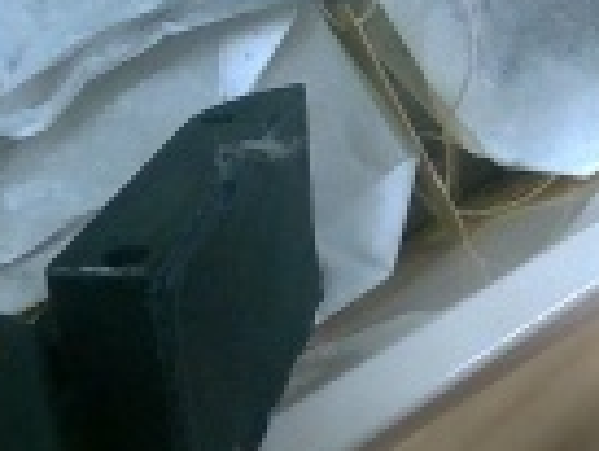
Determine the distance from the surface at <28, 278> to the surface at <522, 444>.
74 mm
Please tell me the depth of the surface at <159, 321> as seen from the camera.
70 mm
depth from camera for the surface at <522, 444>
145 mm
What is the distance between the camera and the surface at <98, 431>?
75 mm
